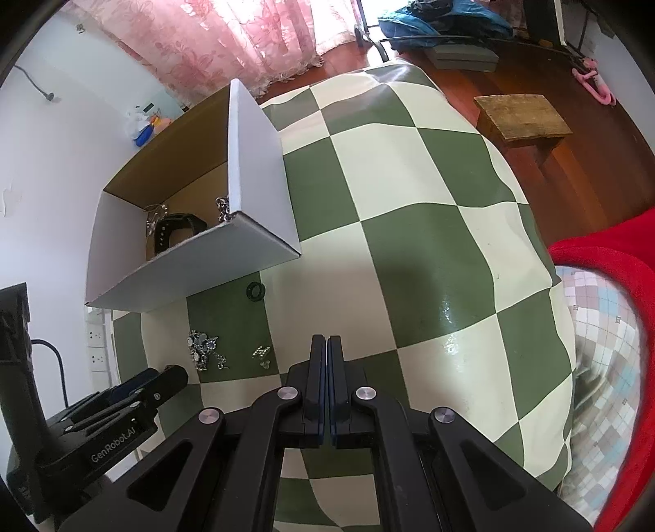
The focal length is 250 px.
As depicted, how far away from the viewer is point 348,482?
125mm

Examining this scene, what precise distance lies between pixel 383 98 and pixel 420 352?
21.9cm

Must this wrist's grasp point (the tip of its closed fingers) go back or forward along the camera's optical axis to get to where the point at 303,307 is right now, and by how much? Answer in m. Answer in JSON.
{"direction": "forward", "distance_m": 0.026}

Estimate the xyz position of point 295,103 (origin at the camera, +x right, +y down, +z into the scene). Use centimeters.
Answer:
(-3.7, -21.3, 25.3)

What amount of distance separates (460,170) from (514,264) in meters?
0.084

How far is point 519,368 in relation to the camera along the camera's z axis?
12.3 centimetres

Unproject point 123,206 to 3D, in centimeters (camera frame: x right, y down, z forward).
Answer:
(-21.1, -7.4, 19.2)

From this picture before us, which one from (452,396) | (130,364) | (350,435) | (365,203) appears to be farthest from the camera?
(130,364)

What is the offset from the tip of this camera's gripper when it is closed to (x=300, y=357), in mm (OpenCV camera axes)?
(-16, 12, 21)

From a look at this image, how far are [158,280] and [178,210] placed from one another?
0.108 m

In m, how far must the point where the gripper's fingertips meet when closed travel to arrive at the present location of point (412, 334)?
0.048

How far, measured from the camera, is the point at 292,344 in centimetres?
15.3

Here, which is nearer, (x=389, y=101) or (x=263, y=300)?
(x=263, y=300)

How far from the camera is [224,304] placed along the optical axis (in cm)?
17.4

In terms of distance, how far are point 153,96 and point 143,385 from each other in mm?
1504

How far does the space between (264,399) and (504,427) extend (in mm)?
151

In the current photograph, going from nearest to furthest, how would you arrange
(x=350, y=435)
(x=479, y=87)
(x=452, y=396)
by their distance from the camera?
1. (x=350, y=435)
2. (x=452, y=396)
3. (x=479, y=87)

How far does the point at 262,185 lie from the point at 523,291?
0.607ft

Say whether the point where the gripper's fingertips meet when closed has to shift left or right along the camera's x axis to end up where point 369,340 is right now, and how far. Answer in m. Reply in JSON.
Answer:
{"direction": "right", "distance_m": 0.024}

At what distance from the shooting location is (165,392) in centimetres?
13.8

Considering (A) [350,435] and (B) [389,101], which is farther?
(B) [389,101]

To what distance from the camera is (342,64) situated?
846 millimetres

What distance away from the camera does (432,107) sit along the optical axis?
0.185 m

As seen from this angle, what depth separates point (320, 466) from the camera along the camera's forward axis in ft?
0.434

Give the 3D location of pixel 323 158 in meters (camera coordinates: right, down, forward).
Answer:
(-0.001, -0.089, 0.173)

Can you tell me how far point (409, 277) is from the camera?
5.50 inches
